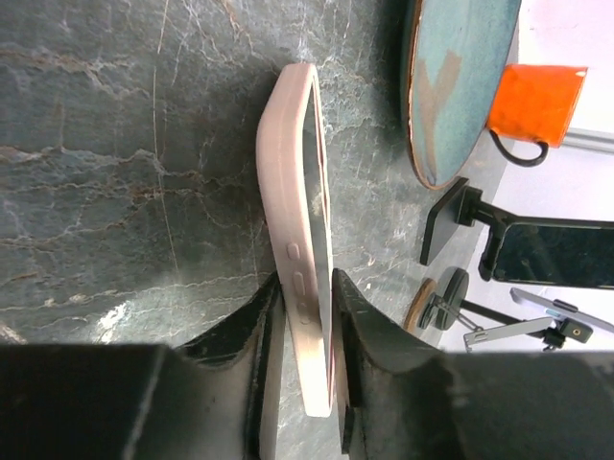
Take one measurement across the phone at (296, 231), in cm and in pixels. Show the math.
True size ~ 14.6 cm
Edges: (284, 67), (311, 416)
Size in pixels = sqrt((311 - 284)**2 + (416 - 67)**2) = 350 px
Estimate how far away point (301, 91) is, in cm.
11.8
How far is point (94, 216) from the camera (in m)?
0.10
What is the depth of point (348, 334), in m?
0.10
